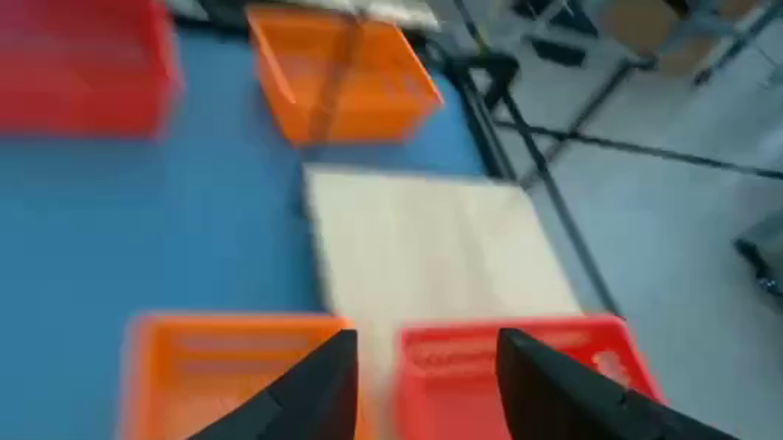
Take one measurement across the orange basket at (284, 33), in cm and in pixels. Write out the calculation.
True size: about 15.4 cm
Edge pixels: (259, 76), (425, 70)
Size in pixels = sqrt((425 - 259)^2 + (76 - 70)^2) = 166 px
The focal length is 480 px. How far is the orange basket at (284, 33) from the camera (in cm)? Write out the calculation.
Distance = focal length * true size / size in pixels = 480 * 15.4 / 166 = 44.5 cm
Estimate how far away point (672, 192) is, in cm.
227.2
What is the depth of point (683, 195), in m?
2.287
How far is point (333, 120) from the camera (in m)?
0.400
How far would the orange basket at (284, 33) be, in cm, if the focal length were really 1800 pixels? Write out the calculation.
Distance = focal length * true size / size in pixels = 1800 * 15.4 / 166 = 167.0 cm
